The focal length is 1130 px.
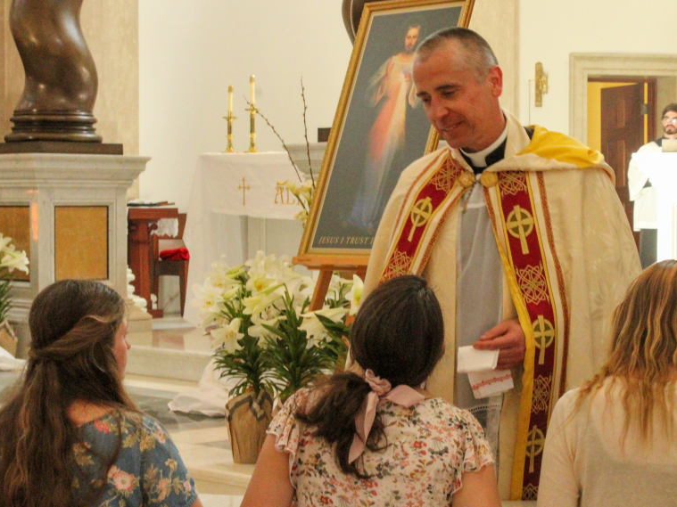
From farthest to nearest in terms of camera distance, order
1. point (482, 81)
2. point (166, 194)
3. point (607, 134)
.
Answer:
point (607, 134), point (166, 194), point (482, 81)

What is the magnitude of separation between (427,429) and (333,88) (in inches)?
396

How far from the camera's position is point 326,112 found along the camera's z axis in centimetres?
1185

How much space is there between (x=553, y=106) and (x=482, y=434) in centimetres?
1104

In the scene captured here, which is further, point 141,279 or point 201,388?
point 141,279

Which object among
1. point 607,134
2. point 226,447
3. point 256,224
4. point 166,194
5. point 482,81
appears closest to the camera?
point 482,81

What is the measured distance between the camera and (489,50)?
9.18 ft

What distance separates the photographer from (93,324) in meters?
2.06

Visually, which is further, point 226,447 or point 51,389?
point 226,447

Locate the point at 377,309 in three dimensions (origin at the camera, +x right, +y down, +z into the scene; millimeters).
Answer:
(70, 100, 2014)

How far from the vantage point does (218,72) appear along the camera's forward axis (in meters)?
11.8

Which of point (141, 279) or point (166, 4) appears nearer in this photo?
point (141, 279)

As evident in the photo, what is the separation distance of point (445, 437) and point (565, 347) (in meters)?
0.91

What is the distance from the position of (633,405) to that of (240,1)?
33.9 feet

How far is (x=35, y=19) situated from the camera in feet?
23.7

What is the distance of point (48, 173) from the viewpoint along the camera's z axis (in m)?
7.16

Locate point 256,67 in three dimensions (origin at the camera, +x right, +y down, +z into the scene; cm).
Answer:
(-85, -194, 1182)

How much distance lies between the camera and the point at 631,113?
1346 centimetres

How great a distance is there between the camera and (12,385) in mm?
2196

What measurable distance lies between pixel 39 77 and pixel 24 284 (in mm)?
1337

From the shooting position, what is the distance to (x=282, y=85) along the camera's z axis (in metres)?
11.8

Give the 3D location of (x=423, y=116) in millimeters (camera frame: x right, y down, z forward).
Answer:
(307, -498, 4103)

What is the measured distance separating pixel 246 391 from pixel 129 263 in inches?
206
